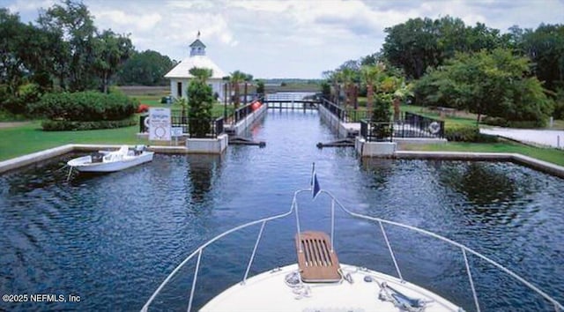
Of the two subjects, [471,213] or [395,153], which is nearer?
[471,213]

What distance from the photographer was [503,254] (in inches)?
430

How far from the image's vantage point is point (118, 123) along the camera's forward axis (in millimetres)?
32656

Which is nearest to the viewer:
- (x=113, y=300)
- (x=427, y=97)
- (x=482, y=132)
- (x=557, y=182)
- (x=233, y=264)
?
(x=113, y=300)

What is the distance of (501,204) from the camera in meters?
15.1

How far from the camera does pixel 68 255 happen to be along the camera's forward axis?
1039cm

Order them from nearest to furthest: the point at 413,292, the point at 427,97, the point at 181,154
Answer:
the point at 413,292 < the point at 181,154 < the point at 427,97

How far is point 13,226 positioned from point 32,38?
106 ft

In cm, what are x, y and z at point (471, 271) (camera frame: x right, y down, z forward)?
(375, 228, 1009)

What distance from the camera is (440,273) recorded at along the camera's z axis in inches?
386

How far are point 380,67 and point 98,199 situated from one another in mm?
28365

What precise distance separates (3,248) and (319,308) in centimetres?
773

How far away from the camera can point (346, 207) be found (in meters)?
14.5

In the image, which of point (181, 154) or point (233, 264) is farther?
point (181, 154)

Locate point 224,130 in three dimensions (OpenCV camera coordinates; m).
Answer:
(-3.38, -1.47, 29.77)

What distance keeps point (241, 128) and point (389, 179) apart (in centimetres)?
1694

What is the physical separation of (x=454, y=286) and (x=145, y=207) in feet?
28.1

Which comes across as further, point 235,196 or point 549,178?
point 549,178

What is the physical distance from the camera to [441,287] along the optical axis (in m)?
9.18

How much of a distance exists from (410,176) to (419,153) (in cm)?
450

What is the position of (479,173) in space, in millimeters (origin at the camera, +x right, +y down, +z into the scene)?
(7765, 675, 19969)

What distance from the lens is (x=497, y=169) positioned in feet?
68.2

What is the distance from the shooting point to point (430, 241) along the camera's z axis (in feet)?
38.5
